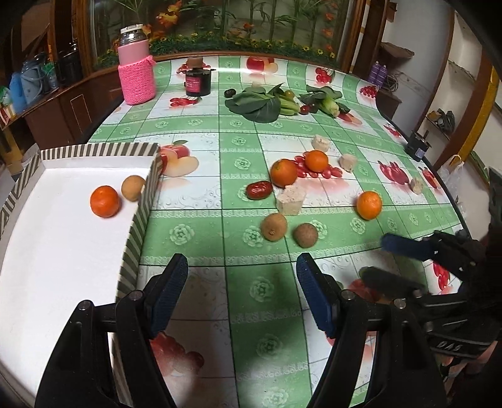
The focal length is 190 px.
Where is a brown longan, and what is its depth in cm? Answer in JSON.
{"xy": [132, 187], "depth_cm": 17.0}
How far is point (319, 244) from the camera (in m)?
0.18
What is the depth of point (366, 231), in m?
0.19
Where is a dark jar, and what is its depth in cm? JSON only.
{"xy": [198, 82], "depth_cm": 34.2}
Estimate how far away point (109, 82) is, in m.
0.84
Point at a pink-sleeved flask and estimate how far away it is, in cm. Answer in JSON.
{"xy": [136, 71], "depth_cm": 27.7}
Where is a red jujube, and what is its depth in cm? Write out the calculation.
Location: (259, 190)
Opposite edges: (245, 194), (272, 187)
Apparent span = sqrt((272 - 245)**2 + (194 - 187)**2) = 28 px
Real span ~ 3.0 cm
Distance from the camera = focal length * real span / apparent span = 190 * 3.0 / 28 = 20.4 cm
